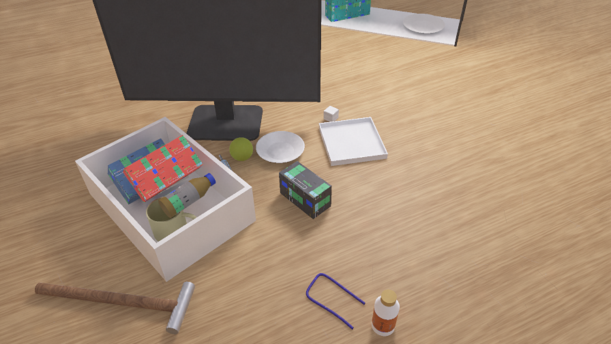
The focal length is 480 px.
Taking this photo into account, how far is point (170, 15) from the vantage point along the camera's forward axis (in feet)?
4.129

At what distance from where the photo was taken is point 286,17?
49.31 inches

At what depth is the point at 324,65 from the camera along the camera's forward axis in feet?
5.726

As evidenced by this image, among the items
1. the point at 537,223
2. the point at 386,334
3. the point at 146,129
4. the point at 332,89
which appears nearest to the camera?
the point at 386,334

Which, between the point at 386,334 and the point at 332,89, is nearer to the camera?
the point at 386,334

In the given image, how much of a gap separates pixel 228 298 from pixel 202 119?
0.648 m

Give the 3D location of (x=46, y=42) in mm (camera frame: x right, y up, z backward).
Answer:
(-1011, 505, -1888)

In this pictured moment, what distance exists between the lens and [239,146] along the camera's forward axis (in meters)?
1.331

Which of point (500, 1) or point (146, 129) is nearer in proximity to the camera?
point (146, 129)

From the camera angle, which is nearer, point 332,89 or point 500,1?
point 332,89

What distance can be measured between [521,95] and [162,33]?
3.748ft

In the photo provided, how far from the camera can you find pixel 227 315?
1.026 meters

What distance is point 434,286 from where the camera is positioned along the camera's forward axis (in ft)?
3.518

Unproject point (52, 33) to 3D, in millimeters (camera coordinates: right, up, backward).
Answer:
(-1014, 554, -1940)

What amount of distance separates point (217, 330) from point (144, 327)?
0.154 meters

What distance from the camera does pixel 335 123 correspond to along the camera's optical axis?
4.849 ft

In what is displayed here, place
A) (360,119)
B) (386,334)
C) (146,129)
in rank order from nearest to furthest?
(386,334) → (146,129) → (360,119)

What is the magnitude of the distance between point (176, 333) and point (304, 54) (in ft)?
2.553

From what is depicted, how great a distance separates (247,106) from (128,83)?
36.3cm

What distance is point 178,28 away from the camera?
1.283 meters

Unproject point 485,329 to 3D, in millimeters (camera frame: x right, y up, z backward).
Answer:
(370, -324, -997)

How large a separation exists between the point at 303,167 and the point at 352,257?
26.7cm

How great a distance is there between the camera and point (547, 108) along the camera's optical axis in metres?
1.541
